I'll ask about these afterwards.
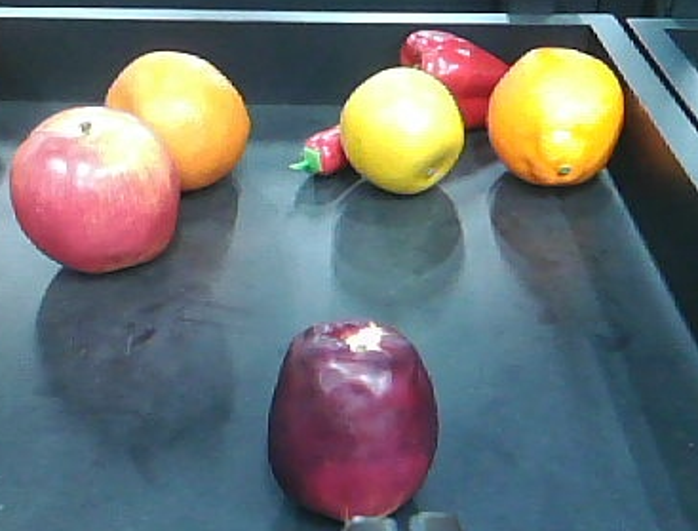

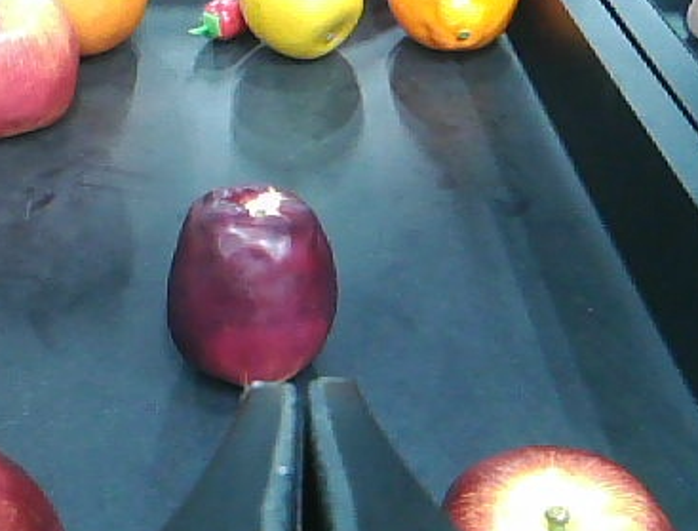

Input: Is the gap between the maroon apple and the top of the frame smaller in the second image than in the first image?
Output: yes
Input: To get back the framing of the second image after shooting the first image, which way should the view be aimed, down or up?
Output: down
